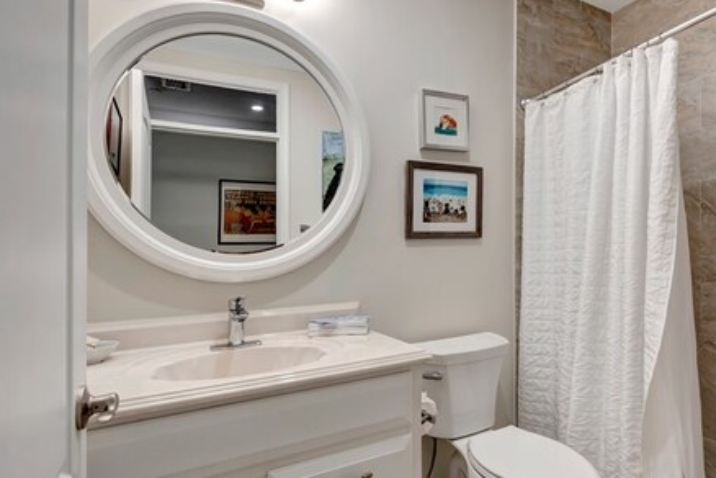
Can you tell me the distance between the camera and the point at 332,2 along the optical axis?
1.66m

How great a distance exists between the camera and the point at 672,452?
4.02 feet

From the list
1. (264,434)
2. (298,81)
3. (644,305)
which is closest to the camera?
(264,434)

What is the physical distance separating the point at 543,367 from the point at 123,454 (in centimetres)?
153

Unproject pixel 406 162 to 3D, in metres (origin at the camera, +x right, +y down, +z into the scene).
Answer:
(0.21, -0.31, 1.77)

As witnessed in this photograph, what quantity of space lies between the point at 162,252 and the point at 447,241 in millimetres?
1086

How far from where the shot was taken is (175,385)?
1.00 metres

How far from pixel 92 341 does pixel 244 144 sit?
0.75 meters

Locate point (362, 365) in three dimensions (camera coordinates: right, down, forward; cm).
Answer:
(2, 33, 112)

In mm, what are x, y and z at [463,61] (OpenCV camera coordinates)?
(484, -793, 1896)

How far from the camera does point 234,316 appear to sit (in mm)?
1426

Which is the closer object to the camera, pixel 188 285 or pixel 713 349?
pixel 188 285

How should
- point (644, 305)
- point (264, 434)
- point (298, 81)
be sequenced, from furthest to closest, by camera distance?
point (298, 81) → point (644, 305) → point (264, 434)

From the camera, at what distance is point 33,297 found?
1.72 ft

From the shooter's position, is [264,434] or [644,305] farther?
[644,305]

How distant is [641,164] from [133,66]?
1.66 m

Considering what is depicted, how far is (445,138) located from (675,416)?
1319 mm

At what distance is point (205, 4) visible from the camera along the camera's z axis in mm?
1475

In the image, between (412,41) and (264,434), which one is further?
(412,41)

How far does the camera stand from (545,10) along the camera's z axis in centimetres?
207

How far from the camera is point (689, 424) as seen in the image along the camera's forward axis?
4.17 ft

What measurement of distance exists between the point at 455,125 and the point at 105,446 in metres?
1.60

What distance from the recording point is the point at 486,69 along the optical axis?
194 cm
